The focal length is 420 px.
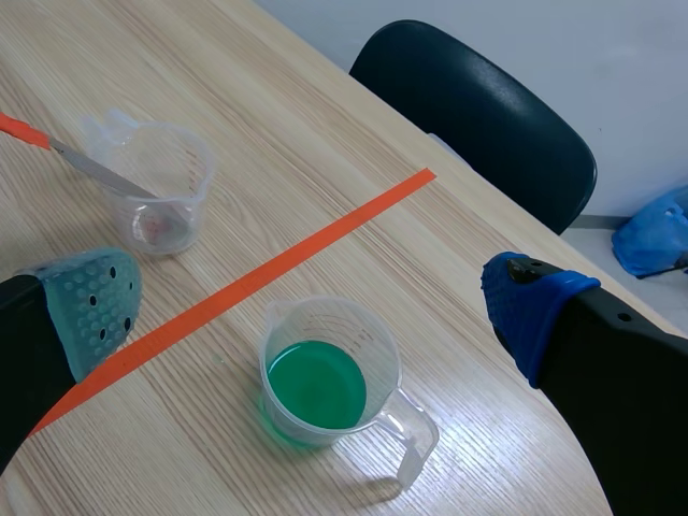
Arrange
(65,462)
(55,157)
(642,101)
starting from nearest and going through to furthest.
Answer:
(65,462) → (55,157) → (642,101)

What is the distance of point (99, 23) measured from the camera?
562mm

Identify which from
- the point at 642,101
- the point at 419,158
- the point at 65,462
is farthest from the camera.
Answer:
the point at 642,101

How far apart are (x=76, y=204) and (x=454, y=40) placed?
58.0 centimetres

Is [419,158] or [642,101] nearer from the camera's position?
[419,158]

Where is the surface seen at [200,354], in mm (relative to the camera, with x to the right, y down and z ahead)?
(-119, 78, 333)

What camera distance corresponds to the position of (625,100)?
1.245 m

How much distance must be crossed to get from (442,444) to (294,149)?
1.179 feet

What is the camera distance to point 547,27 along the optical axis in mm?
1015

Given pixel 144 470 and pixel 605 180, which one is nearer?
pixel 144 470

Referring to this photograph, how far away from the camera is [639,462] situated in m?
0.069

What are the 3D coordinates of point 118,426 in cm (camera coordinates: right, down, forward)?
(-16.0, 11.9, 28.8)

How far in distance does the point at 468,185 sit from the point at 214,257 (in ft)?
1.125

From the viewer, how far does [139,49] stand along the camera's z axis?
1.804 feet

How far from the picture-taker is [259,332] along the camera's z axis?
1.174 feet

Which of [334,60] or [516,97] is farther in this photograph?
[334,60]

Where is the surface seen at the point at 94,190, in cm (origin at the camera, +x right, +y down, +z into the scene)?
(-24.6, -6.2, 40.0)

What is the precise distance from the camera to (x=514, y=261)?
0.102 metres

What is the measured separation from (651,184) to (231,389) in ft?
6.123

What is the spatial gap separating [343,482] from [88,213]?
1.056 ft

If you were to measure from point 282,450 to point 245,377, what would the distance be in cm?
6.2

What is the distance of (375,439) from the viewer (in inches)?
12.97

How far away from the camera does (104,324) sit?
3.84 inches
